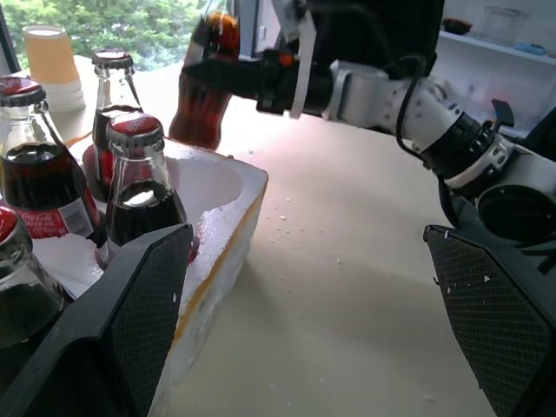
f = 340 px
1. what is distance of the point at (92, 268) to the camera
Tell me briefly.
Roughly 20.9 centimeters.
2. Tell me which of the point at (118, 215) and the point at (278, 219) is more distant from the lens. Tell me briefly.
The point at (278, 219) is the farther one.
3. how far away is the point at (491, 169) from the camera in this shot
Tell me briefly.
The depth is 30.5 centimeters.
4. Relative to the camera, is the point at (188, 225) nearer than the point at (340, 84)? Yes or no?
Yes
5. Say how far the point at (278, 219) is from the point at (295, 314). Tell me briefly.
About 12.9 centimeters, straight-line.
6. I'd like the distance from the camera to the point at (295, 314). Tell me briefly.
30.8 centimeters.
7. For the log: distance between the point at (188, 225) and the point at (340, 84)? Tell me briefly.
It comes to 24.8 centimeters.
